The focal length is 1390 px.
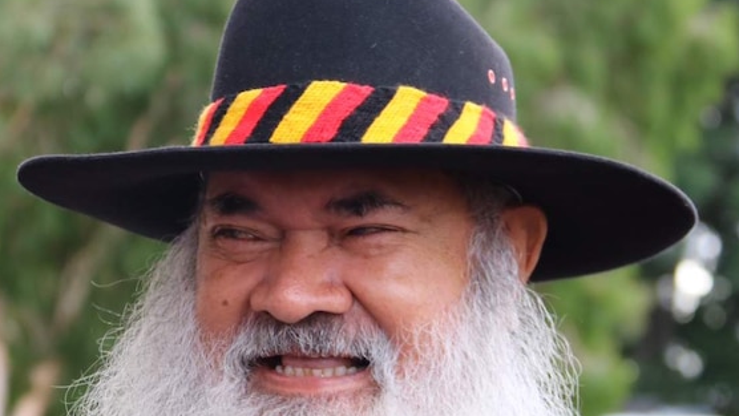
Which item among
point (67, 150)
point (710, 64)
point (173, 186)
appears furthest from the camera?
point (710, 64)

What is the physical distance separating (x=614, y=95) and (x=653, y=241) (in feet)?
32.7

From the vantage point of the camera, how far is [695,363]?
110ft

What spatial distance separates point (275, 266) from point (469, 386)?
41 centimetres

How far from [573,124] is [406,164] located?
8433mm

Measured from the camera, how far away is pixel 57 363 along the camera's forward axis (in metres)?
11.2

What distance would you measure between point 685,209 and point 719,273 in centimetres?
2939

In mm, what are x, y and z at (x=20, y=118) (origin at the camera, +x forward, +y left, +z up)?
(9944, 2500, 638)

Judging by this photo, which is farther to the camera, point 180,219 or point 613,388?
point 613,388

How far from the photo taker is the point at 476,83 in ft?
7.70

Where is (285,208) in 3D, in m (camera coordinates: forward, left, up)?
(2.25, 0.14, 0.00)

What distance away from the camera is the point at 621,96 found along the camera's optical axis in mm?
12452

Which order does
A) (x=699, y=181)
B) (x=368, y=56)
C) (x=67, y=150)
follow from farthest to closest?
(x=699, y=181) → (x=67, y=150) → (x=368, y=56)

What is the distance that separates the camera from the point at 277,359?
2.23 m

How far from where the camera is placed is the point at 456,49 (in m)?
2.34

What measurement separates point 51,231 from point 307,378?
27.7 ft

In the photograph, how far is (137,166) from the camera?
89.7 inches

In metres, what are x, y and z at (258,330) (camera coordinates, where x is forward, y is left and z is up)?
(2.22, 0.18, -0.20)

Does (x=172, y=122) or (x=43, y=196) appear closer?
(x=43, y=196)

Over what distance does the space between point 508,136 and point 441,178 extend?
0.13 metres

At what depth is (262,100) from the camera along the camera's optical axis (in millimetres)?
2246

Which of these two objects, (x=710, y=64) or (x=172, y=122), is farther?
(x=710, y=64)

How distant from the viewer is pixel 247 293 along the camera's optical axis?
2258 mm
